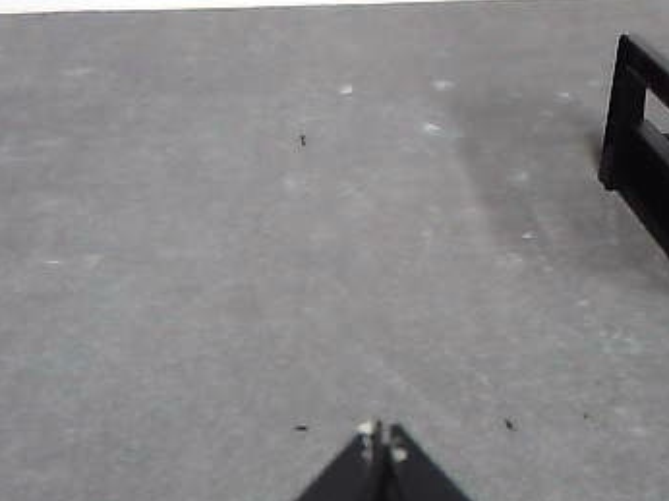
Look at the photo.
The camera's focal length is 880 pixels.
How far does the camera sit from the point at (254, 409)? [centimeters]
about 31.7 centimetres
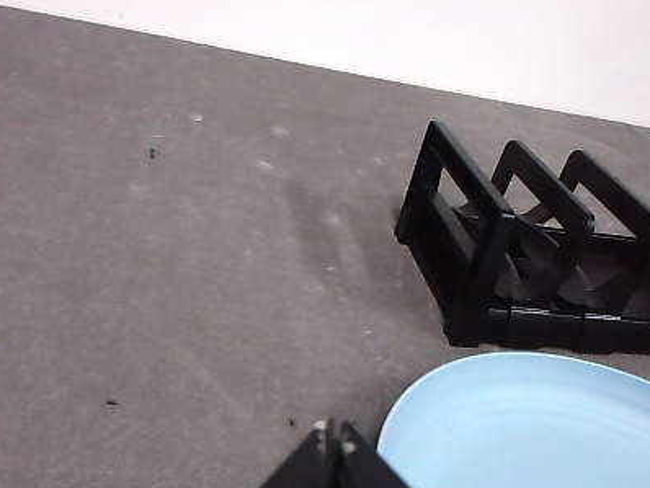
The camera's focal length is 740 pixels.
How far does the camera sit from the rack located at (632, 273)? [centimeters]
about 40.1 centimetres
